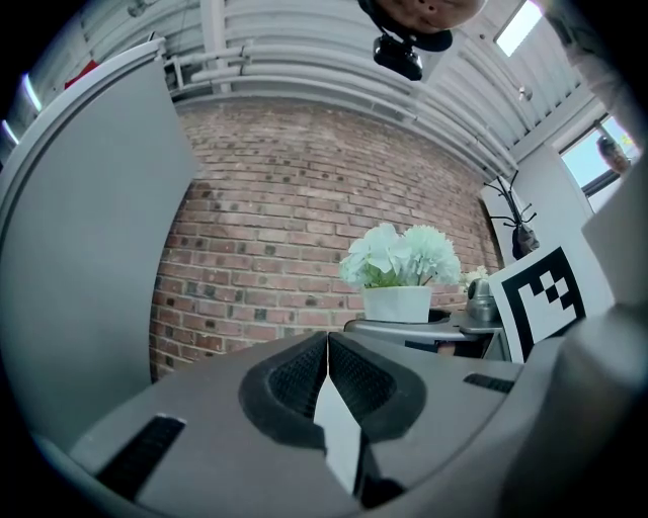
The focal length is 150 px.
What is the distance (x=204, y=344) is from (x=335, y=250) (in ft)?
1.939

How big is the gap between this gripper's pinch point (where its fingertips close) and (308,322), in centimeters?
42.6

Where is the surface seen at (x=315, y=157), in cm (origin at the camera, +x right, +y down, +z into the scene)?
(-5.3, -53.2, 72.1)

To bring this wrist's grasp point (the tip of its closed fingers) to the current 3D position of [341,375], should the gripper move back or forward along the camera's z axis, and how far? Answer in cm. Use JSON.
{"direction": "back", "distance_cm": 2.4}

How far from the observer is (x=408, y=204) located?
0.760 m

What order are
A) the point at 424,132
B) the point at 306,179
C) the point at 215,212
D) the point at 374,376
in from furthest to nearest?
the point at 424,132, the point at 306,179, the point at 215,212, the point at 374,376

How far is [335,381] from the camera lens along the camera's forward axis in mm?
92

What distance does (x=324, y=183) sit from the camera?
67.8cm

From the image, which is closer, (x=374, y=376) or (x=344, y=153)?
(x=374, y=376)

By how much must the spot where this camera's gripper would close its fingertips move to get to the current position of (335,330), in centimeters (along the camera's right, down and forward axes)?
(2.8, 20.2, 39.4)

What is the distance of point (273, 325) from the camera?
0.470 m

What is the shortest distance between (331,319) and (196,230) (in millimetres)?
625

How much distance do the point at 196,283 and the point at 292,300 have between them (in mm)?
355

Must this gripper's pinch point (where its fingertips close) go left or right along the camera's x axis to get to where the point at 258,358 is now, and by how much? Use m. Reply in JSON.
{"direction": "left", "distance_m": 0.042}

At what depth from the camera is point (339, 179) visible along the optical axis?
2.314 ft

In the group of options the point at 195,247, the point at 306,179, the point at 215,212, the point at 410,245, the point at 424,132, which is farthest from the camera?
the point at 424,132

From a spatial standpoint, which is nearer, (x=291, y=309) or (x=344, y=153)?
(x=291, y=309)

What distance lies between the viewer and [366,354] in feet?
0.237

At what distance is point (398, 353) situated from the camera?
2.70 inches

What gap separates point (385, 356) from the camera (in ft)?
0.221

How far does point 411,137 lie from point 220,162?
154.2cm

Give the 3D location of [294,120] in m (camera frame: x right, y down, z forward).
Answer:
(-0.207, -0.909, 0.800)

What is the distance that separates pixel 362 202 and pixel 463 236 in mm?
765

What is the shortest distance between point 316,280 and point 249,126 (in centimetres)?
100.9

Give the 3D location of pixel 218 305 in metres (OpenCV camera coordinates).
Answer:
(-0.366, 0.162, 0.447)

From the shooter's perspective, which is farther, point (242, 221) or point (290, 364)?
point (242, 221)

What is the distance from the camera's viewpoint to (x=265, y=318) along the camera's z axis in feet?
1.547
